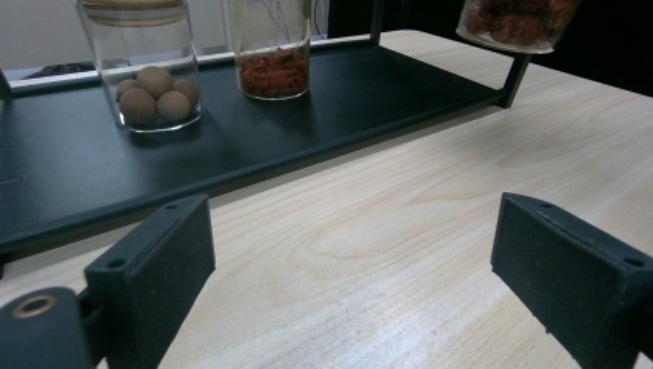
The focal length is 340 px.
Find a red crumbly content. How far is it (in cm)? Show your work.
Pixel: (273, 73)
Edge pixels: (241, 73), (307, 73)
Apparent size = 307 - 241 = 66 px
Physical size: about 5.6 cm
Distance from the camera = focal length * physical size / apparent size = 340 * 5.6 / 66 = 28.8 cm
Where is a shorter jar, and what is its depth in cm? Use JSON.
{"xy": [518, 26], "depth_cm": 20.5}
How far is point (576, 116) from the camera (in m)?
0.315
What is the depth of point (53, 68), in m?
1.267
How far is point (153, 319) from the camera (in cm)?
6.9
